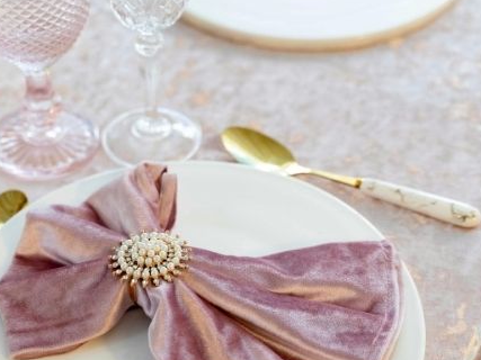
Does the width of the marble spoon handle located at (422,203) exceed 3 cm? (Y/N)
N
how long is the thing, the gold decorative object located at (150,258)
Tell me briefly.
I make the gold decorative object located at (150,258) about 5.0 cm.
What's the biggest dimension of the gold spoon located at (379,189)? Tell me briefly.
I'd guess 18.7 cm.
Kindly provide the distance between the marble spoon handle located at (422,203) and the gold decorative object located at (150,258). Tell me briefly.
Straight line: 20.8 cm.
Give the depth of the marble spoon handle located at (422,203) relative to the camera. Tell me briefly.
The depth is 95.3 cm.
